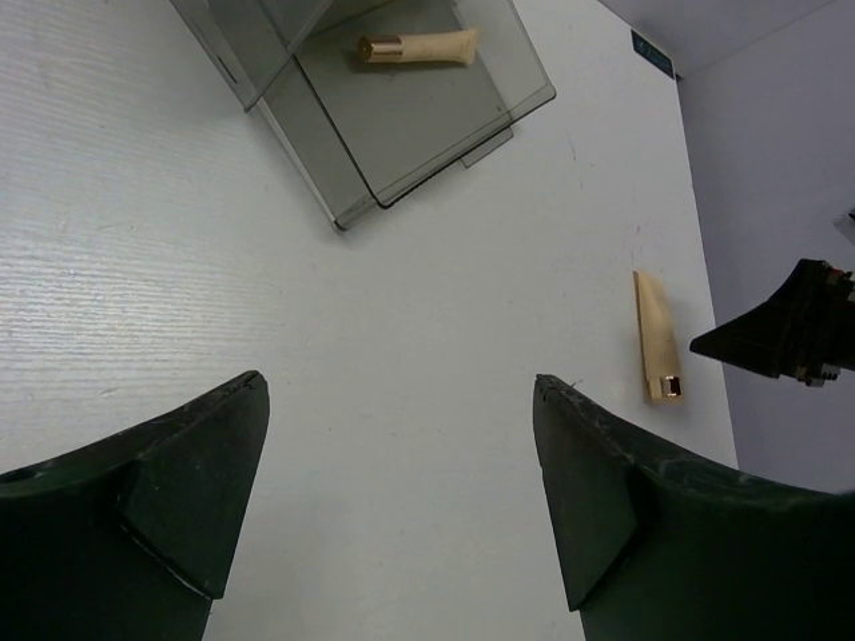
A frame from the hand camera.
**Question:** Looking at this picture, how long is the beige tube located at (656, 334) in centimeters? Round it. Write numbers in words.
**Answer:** Fourteen centimetres.

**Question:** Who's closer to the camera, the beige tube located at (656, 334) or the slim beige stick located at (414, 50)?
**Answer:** The slim beige stick.

